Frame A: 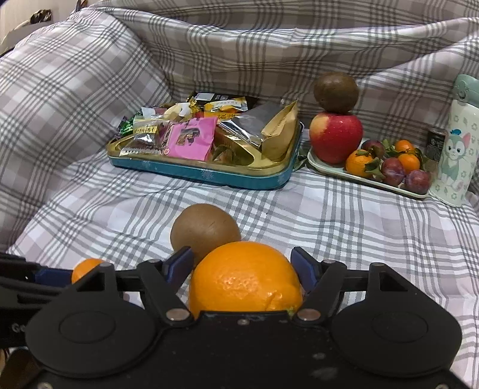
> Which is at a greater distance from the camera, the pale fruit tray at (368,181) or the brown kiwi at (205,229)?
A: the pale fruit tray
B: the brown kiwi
A
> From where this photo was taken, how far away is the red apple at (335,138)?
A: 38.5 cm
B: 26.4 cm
B
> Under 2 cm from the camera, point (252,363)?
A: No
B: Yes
A
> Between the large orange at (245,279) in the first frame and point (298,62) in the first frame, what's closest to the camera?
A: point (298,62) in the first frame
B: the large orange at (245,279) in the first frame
B
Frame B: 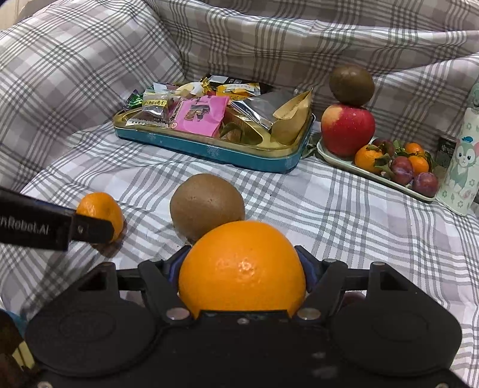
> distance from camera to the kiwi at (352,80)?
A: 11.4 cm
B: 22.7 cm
B
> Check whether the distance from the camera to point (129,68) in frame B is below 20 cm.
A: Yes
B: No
B
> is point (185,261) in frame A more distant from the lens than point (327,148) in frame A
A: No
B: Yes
A
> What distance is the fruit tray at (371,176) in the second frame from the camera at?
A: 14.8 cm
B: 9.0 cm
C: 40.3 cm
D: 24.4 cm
D
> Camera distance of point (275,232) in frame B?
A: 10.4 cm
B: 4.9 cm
A
